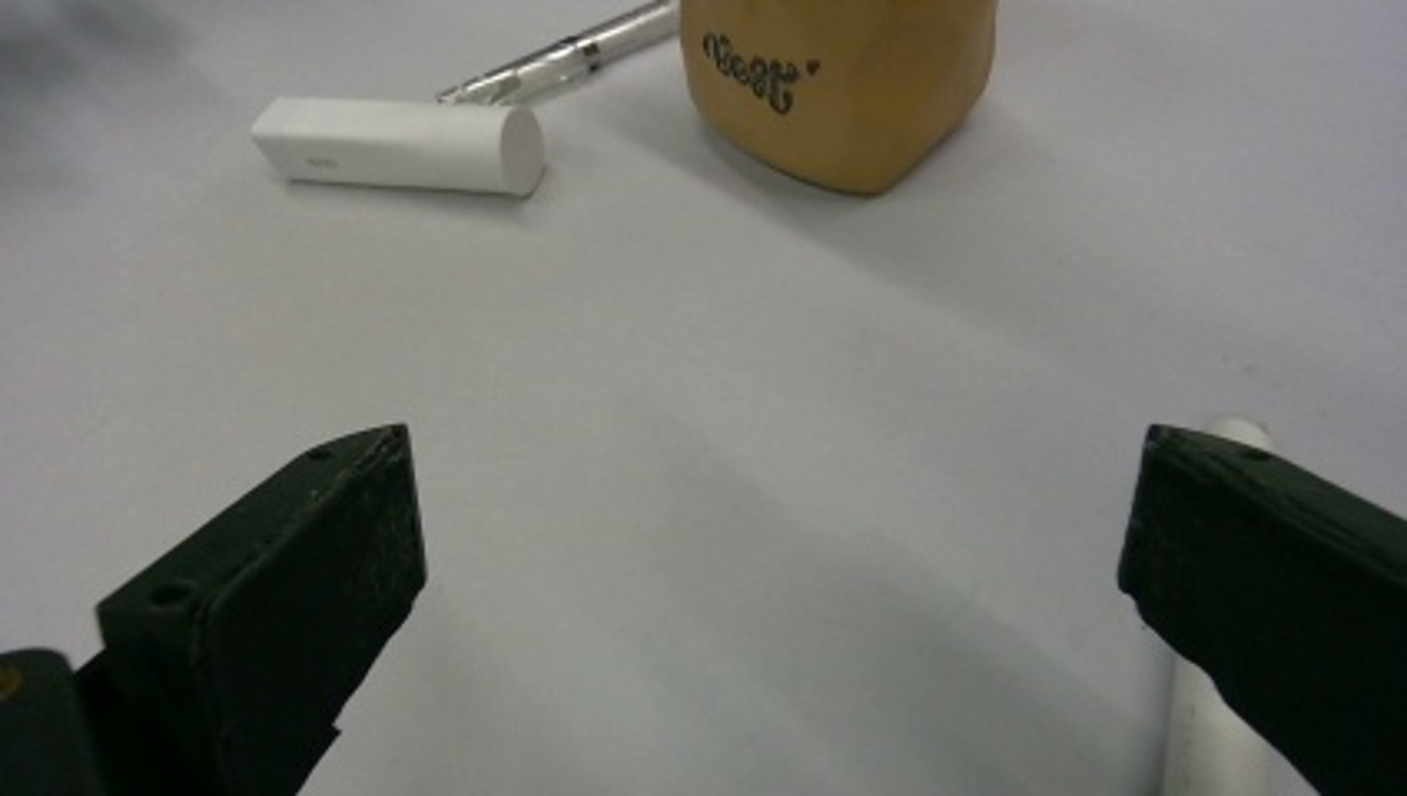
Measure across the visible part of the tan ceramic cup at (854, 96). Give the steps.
Physical size ≈ 7.8 cm
Edges: (691, 96), (980, 96)
Size in the image = 980 − 691 = 289 px
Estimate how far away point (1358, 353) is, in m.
0.152
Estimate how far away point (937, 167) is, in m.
0.199
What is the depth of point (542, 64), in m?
0.235
